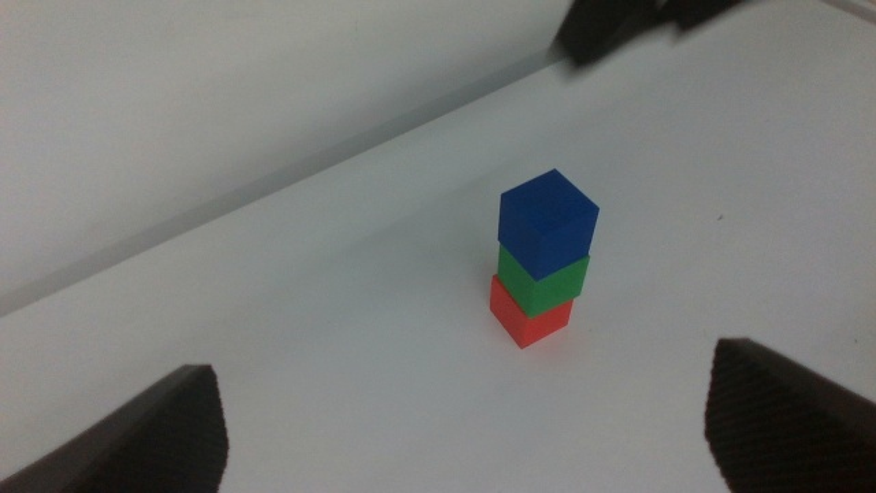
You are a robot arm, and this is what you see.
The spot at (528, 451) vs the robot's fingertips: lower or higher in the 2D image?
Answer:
In the 2D image, the spot at (528, 451) appears lower than the robot's fingertips.
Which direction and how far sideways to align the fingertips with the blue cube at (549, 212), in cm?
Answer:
From here, 7.2 cm to the right.
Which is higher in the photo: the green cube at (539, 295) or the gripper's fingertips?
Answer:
The green cube at (539, 295) is higher in the photo.
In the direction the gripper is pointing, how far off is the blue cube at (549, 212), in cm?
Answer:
29.9 cm in the pointing direction.
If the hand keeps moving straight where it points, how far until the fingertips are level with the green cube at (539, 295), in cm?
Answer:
About 31.7 cm.
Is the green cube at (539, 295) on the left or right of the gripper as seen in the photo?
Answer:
Hmm, right.
